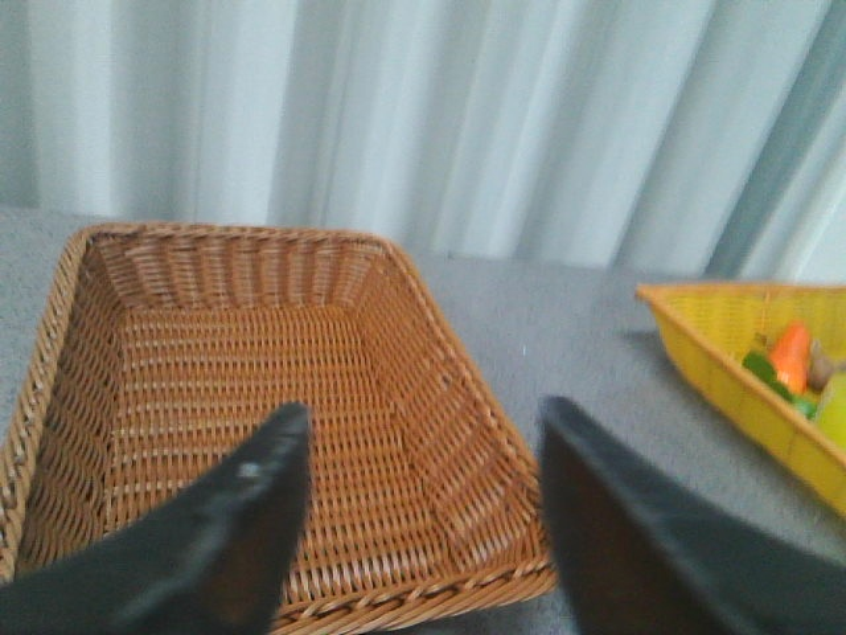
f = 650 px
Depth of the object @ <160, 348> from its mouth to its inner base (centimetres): 5.3 cm
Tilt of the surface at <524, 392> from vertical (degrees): 90°
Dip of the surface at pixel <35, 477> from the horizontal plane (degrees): 75°
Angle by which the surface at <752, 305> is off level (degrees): 74°
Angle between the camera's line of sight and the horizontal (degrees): 30°
